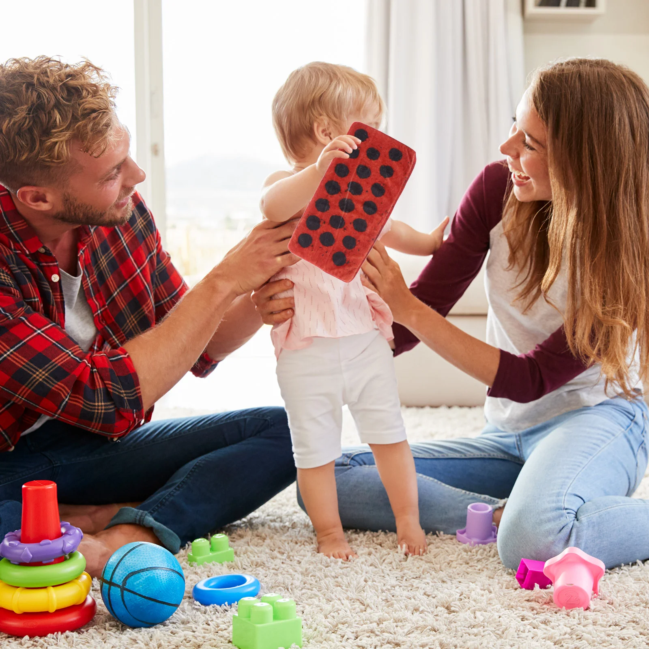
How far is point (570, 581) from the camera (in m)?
1.017
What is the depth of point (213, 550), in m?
1.195
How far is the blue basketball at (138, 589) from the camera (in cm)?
93.8
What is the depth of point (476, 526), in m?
1.271
